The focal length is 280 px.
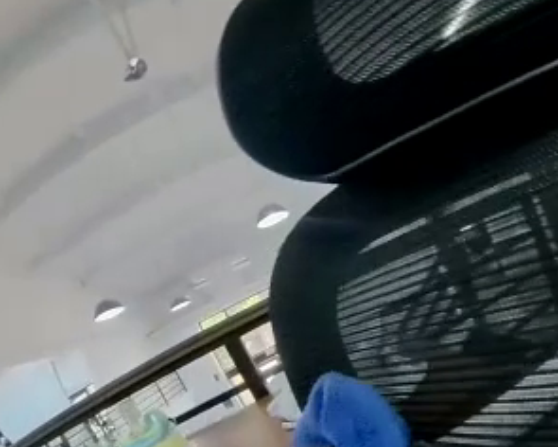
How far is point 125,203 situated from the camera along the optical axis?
4.48 metres

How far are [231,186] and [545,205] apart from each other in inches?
205.60

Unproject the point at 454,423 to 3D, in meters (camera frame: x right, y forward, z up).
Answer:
(0.067, 0.080, -0.079)

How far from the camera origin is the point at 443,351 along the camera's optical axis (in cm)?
9.2

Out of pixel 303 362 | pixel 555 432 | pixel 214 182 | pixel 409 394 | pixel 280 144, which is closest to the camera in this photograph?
pixel 555 432

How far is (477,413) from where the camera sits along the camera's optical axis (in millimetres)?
74

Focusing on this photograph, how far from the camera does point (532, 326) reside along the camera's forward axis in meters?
0.06

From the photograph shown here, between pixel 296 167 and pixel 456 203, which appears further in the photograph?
pixel 296 167

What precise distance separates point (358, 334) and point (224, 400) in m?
0.97

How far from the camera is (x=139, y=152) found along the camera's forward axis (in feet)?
12.65

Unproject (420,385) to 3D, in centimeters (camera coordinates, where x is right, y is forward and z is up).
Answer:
(5.8, 9.8, -6.8)

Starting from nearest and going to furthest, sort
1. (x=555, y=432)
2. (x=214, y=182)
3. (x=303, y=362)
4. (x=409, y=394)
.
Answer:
1. (x=555, y=432)
2. (x=409, y=394)
3. (x=303, y=362)
4. (x=214, y=182)

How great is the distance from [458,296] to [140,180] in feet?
15.39

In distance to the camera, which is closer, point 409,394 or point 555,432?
point 555,432

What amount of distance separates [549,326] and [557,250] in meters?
0.03

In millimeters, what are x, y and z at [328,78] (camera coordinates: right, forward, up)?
(17, 122, 62)

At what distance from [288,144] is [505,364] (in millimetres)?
127

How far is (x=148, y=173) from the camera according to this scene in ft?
13.89

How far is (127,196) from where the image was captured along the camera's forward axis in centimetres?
436.7

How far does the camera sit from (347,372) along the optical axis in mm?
136

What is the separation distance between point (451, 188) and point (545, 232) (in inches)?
1.58

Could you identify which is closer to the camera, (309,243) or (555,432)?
(555,432)

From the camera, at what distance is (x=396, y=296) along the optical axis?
0.12 m
